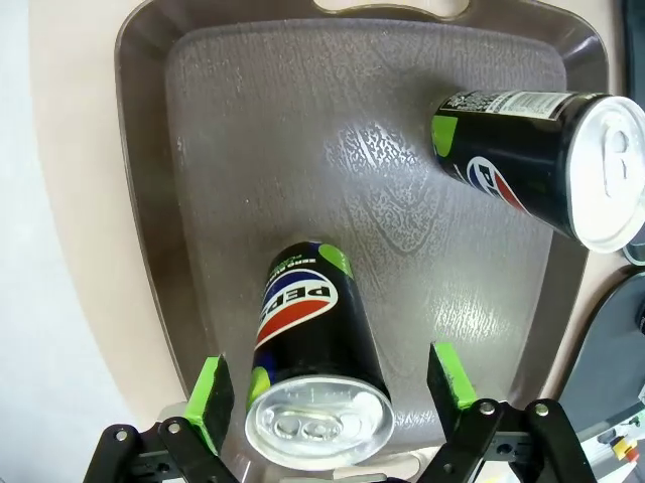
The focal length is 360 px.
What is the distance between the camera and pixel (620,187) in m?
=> 0.090 m
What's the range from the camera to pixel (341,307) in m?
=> 0.146 m
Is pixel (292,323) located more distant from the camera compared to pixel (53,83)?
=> no
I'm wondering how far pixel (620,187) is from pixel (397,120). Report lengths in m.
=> 0.126 m
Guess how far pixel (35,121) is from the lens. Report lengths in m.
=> 0.165 m
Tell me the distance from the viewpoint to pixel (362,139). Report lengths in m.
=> 0.192 m
